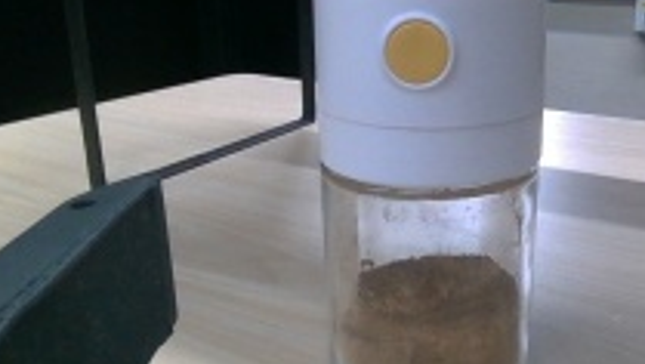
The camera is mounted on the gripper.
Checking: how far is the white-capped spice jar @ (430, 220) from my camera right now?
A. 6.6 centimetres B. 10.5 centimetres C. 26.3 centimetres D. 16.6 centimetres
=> D
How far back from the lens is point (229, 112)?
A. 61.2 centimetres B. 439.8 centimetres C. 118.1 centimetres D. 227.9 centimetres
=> A
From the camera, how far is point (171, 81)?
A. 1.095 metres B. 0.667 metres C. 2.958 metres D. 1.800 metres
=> D
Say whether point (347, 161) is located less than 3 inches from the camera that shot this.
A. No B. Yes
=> A
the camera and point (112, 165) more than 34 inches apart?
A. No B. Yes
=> A
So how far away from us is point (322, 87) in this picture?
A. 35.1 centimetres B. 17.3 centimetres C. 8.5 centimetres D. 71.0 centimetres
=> B
